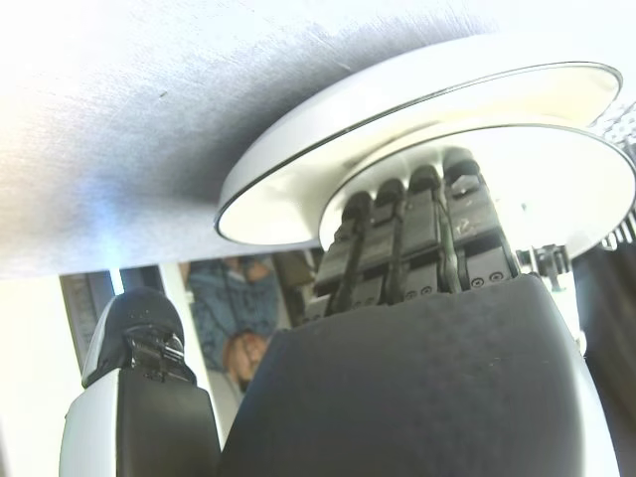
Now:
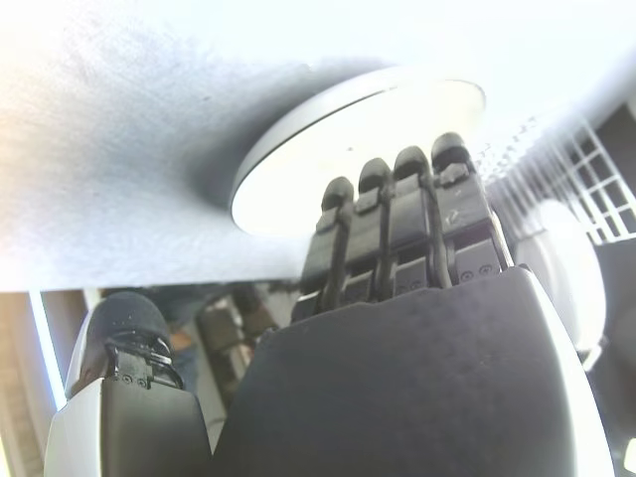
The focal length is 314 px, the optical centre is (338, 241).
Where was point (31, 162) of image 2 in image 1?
out of view
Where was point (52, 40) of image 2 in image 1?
out of view
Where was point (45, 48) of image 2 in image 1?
out of view
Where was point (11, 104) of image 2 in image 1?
out of view
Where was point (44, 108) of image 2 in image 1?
out of view
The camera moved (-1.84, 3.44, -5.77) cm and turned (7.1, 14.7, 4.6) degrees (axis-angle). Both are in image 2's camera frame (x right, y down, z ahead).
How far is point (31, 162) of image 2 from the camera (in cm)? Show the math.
Same point in image 1: out of view, so can't triangulate
Depth by eye ≈ 12.5 cm
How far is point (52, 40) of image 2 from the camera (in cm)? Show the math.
Same point in image 1: out of view, so can't triangulate
Depth by eye ≈ 8.8 cm
